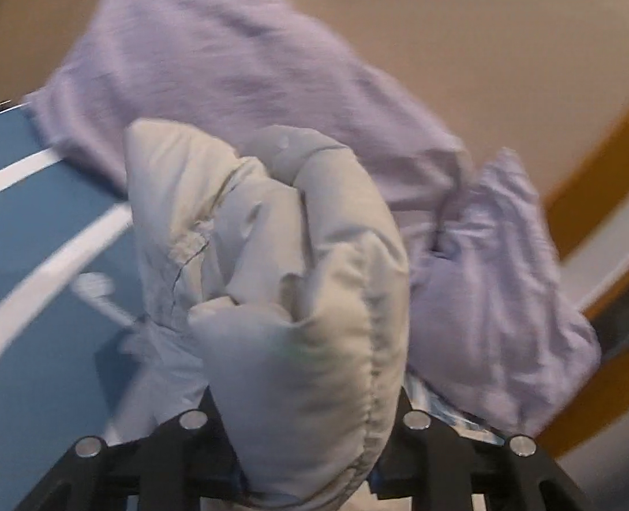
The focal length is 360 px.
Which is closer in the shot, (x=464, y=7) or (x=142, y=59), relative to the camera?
(x=142, y=59)

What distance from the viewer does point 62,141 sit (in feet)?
1.082

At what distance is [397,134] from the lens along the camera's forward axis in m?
0.436

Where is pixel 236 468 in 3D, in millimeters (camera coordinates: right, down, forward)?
(-17, 46, 66)

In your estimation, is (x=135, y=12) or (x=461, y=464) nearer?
(x=461, y=464)

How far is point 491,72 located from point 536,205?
241mm

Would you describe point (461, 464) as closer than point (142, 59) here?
Yes

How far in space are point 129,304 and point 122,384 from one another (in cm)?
8.4

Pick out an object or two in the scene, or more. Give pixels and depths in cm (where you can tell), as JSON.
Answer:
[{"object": "beige wall", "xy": [510, 7], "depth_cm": 41.2}, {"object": "jacket", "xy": [302, 295]}]

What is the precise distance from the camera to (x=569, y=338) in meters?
0.611

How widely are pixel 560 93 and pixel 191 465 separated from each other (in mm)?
713

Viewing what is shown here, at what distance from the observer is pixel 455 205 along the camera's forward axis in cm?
54.4

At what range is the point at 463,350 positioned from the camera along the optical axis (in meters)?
0.551

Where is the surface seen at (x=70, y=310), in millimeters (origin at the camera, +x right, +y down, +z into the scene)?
(-210, 45, 251)

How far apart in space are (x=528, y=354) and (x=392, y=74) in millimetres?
570

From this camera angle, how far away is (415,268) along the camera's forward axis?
1.765 ft

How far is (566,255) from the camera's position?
0.645m

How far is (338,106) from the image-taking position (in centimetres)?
40.7
